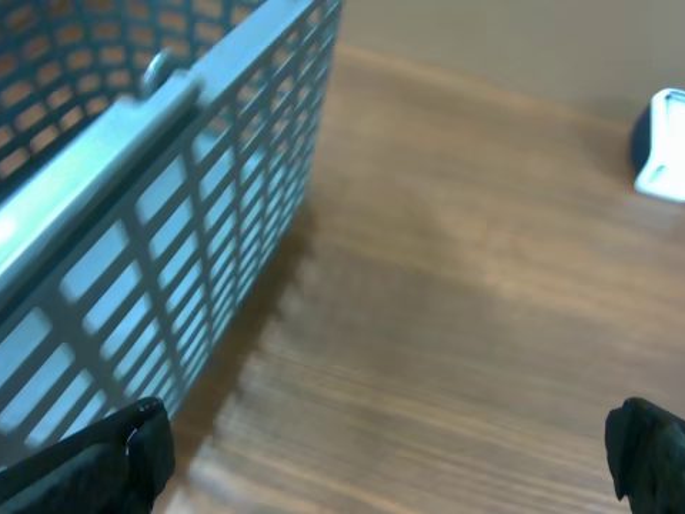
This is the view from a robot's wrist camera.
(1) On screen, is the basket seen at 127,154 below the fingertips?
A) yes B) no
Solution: B)
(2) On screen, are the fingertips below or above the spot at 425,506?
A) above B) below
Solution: A)
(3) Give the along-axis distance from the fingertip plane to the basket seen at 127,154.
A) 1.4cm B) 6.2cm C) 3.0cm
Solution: B)
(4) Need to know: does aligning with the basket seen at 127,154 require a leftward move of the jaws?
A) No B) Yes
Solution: B)
